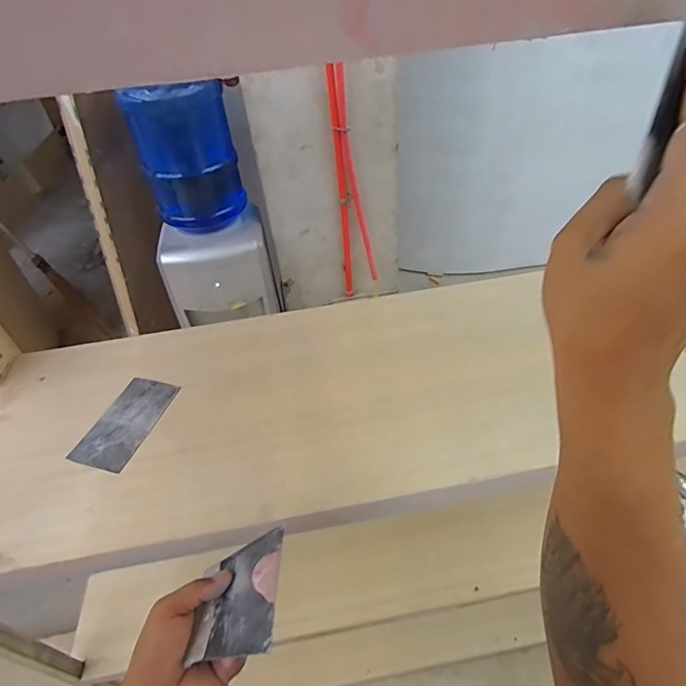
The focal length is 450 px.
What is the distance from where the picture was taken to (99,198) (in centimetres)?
128.7

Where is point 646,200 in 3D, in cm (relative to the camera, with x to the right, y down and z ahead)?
(13.0, -6.1, 19.2)

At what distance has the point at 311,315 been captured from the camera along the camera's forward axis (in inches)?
28.80

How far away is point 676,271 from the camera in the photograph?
0.187 metres

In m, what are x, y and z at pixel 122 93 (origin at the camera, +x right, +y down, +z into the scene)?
(-0.507, -0.573, 1.033)

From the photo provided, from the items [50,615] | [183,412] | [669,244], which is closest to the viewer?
[669,244]

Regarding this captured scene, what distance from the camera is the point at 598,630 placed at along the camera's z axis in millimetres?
238

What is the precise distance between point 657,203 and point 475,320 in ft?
1.615

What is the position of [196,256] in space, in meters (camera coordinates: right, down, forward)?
(-0.421, -0.248, 1.287)

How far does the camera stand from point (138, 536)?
47.8 cm

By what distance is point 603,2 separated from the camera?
20.3 cm

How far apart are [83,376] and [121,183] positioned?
0.925m

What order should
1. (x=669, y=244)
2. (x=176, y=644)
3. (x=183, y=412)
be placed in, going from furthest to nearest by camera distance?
(x=183, y=412)
(x=176, y=644)
(x=669, y=244)

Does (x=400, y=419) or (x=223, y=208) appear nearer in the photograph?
(x=400, y=419)

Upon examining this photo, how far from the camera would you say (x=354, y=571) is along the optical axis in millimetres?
821

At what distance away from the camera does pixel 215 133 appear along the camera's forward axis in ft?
3.793

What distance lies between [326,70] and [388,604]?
1.174m

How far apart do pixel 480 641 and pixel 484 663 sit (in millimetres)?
50

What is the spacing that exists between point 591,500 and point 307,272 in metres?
1.340

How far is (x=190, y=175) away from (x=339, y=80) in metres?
0.441

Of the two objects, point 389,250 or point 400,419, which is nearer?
point 400,419

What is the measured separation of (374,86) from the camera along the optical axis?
1169mm

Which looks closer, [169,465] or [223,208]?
[169,465]
